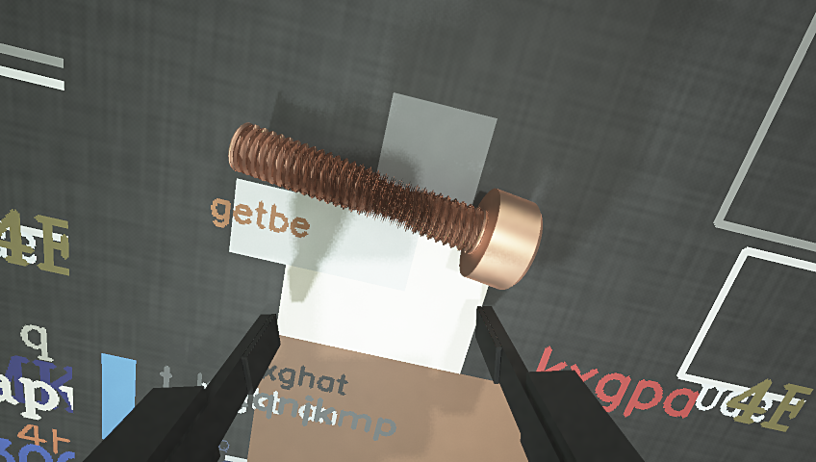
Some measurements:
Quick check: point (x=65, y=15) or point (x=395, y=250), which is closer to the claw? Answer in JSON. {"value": "point (x=395, y=250)"}
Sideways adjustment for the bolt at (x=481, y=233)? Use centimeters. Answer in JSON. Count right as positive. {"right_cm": 4.1}
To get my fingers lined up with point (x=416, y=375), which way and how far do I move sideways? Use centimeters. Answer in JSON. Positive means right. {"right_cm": 1.8}
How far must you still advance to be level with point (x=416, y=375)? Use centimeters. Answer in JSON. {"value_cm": 1.4}
